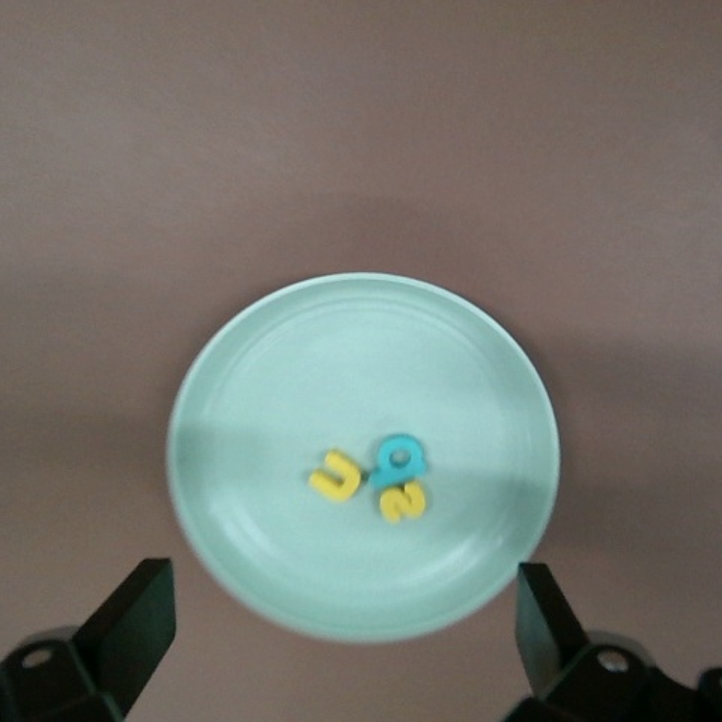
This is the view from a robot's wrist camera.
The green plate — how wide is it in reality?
about 20.0 centimeters
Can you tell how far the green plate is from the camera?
about 30.7 centimeters
